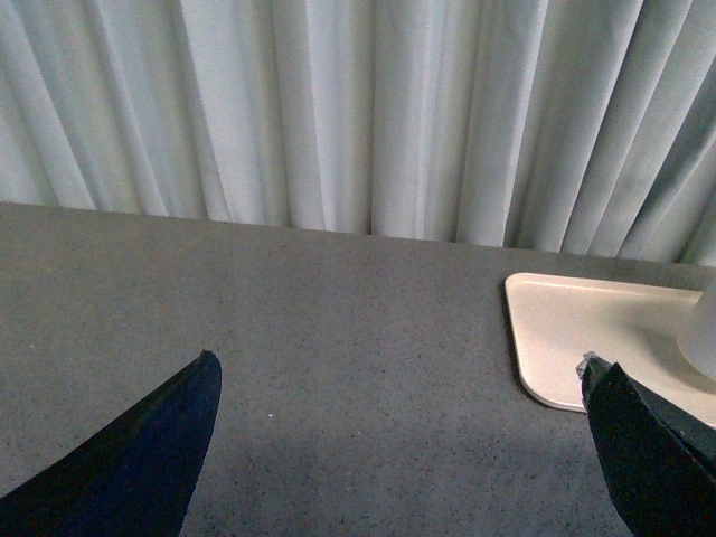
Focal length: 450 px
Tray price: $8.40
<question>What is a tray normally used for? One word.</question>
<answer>Carrying</answer>
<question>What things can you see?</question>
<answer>I can see a pale curtain, a dark grey surface, a cream tray, part of a white rounded object and two black gripper fingers.</answer>
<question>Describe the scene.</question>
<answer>A dark grey, speckled surface stretches out in front of a pale, pleated curtain. On the right is a cream tray with rounded corners, with part of a white rounded object at the photo's edge. Two black gripper fingers reach in from the lower left and lower right.</answer>
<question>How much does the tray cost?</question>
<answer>The tray costs $8.40.</answer>
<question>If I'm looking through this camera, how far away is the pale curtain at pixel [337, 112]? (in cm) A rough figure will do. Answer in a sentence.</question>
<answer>The pale curtain at pixel [337, 112] sits about 62 centimeters away.</answer>
